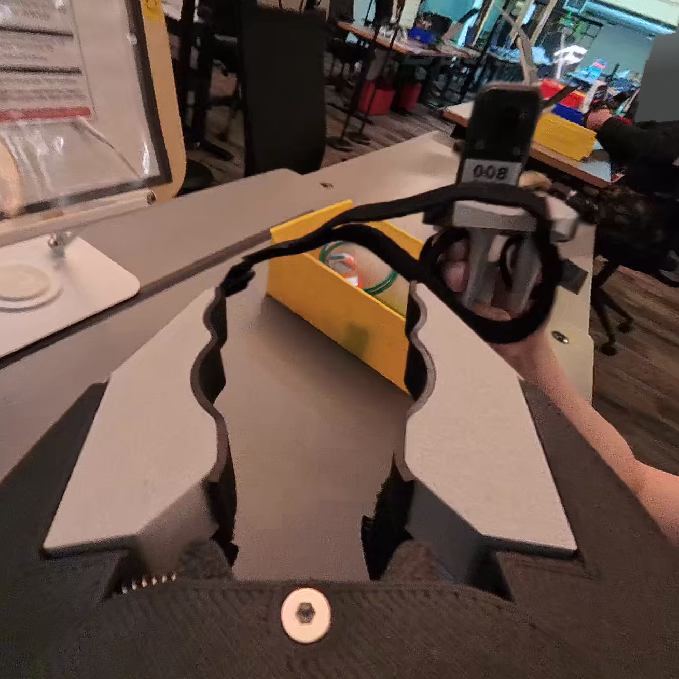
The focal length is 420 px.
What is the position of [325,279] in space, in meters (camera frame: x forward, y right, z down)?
(0.523, -0.021, -0.078)

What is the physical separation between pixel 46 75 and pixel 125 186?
0.108 metres

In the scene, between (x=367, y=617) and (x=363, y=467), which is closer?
(x=367, y=617)

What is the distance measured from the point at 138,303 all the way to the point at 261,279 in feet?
0.599

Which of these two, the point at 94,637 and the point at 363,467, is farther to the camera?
the point at 363,467

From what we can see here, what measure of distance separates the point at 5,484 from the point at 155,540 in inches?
1.14

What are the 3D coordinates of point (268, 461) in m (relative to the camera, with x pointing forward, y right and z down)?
(0.415, -0.073, 0.119)

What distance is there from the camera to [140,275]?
21.38 inches

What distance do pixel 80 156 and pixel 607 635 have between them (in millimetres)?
461

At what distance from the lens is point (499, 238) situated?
0.826ft

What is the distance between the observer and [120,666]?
0.046 m

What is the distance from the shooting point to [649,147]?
1821mm

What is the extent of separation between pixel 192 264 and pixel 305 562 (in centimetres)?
42.3

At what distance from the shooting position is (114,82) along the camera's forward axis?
375 mm

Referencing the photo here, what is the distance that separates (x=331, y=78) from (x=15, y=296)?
5199mm

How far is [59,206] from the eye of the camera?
0.359 meters

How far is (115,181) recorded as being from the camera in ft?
1.311

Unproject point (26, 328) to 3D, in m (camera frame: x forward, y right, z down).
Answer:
(0.421, -0.332, -0.013)

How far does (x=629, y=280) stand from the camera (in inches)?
128.86

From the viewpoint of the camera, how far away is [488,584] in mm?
64
